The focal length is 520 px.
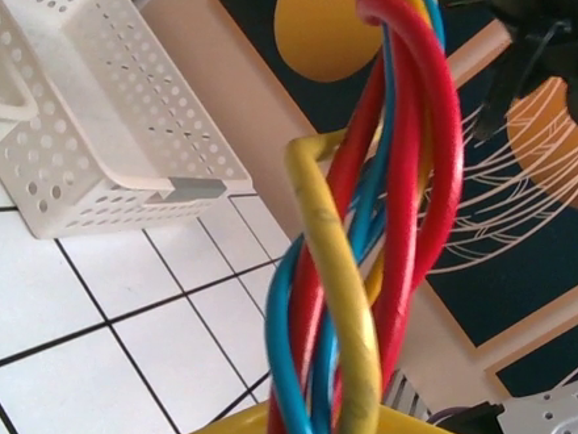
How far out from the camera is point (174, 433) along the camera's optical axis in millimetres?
348

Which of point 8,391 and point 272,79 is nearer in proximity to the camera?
point 8,391

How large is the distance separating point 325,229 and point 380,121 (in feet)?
0.064

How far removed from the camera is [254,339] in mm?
499

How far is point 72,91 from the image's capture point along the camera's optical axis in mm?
517

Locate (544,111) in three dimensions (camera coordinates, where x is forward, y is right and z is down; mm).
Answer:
(671, 336, -139)

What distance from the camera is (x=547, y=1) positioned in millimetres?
184

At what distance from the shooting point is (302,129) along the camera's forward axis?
0.787 m

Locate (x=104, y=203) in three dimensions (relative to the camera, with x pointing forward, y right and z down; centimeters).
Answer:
(36.1, -12.7, -0.9)

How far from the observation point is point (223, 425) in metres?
0.078

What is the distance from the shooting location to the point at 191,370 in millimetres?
400

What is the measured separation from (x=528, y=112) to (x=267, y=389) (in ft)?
1.629

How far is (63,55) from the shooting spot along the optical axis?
0.544 m

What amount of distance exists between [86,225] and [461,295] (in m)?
0.531

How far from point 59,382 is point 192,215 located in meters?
0.232

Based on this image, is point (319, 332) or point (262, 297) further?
point (262, 297)

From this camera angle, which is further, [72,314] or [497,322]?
[497,322]

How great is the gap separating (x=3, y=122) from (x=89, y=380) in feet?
0.523

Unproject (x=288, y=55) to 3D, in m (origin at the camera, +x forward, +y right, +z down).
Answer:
(0.787, -0.001, -0.242)

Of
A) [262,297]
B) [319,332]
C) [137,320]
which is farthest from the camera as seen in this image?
[262,297]

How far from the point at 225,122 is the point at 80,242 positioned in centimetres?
46.5

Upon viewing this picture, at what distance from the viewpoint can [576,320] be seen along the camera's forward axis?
2.215ft

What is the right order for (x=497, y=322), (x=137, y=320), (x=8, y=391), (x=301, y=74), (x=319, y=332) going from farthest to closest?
(x=301, y=74)
(x=497, y=322)
(x=137, y=320)
(x=8, y=391)
(x=319, y=332)
